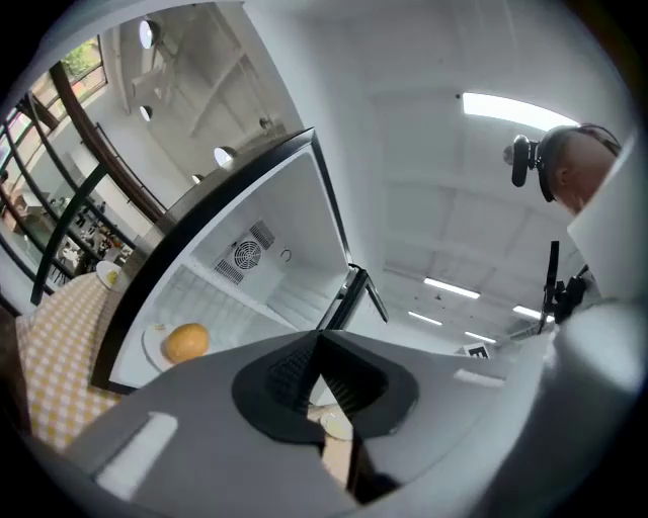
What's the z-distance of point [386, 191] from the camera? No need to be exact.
2.6 metres
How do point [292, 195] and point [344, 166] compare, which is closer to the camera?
point [292, 195]
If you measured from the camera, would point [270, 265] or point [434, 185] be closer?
point [270, 265]
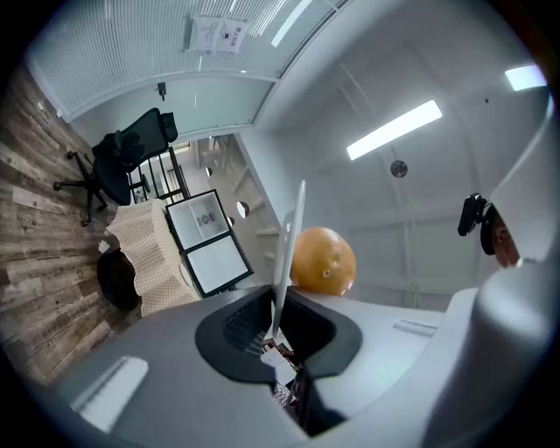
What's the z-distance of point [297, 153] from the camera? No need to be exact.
2.7 metres
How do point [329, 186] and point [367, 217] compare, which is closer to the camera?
point [367, 217]
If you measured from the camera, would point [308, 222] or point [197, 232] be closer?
point [197, 232]
